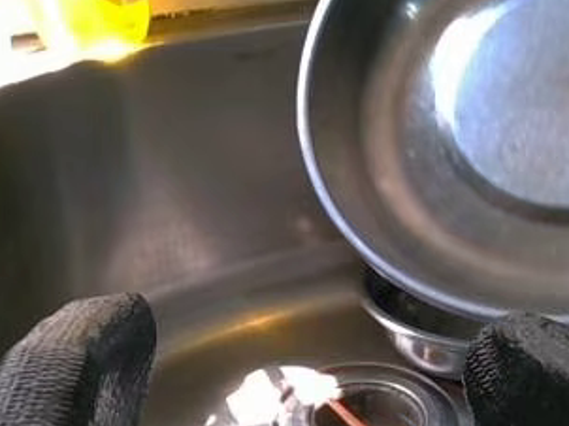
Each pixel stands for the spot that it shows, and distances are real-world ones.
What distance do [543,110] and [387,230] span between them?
0.072 m

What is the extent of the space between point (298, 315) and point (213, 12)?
0.217 m

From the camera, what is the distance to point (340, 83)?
302mm

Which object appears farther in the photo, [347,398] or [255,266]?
[255,266]

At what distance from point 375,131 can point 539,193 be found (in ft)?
0.217

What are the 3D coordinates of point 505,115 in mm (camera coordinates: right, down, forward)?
(82, -36, 290)

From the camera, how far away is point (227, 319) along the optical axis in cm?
51.9

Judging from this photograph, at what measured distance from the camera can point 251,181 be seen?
20.60 inches

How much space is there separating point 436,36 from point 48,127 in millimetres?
231

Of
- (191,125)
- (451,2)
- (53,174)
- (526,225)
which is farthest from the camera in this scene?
(191,125)

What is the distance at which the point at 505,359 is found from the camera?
9.5 centimetres

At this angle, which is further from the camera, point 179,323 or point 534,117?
point 179,323

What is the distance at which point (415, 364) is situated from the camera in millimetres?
484

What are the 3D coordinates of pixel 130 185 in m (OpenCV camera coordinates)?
(-0.096, -0.017, 0.479)

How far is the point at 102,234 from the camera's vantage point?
46.8cm

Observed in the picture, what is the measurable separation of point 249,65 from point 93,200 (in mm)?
133

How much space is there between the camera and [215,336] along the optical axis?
1.673ft

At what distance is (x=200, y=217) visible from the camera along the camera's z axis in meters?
0.514

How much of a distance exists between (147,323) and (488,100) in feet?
0.733

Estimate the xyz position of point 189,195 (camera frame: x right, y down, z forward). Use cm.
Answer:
(-6.2, -1.1, 50.5)

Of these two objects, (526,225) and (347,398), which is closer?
(526,225)

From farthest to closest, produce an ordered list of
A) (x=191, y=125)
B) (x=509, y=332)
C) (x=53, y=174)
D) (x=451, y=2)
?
(x=191, y=125), (x=53, y=174), (x=451, y=2), (x=509, y=332)

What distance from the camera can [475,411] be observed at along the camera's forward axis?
10.4 centimetres
